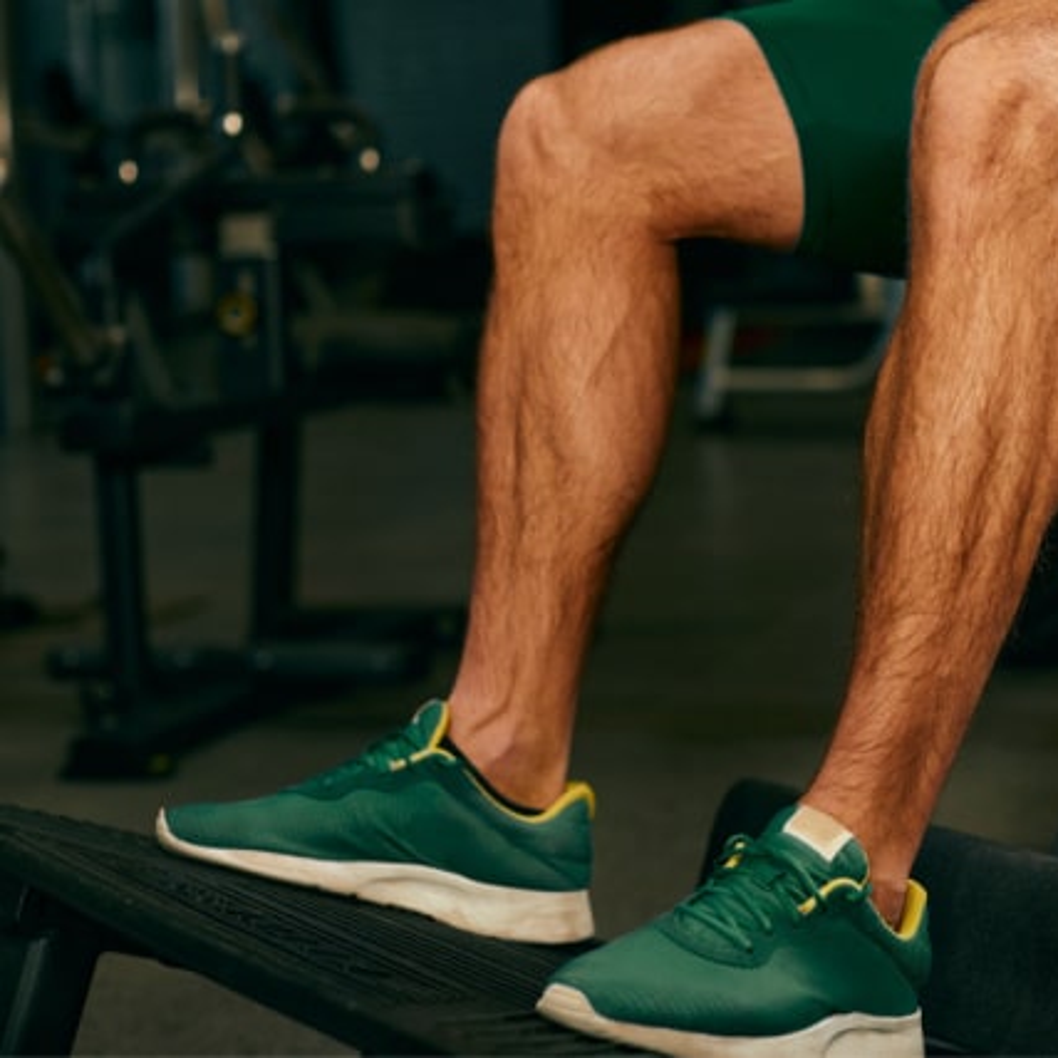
Q1. Calculate the distance from the green sneaker at <410, 841> to pixel <992, 281>. I need it in centimetres.
A1. 53 cm

Q2. Calculate the distance from pixel <1046, 301> to the white rubber sole at <415, 893>. I need it in centimetres.
A2. 56 cm

Q3. Calculate the distance from pixel <970, 358> to pixel <620, 467>. I need it in centimetres.
A3. 37 cm

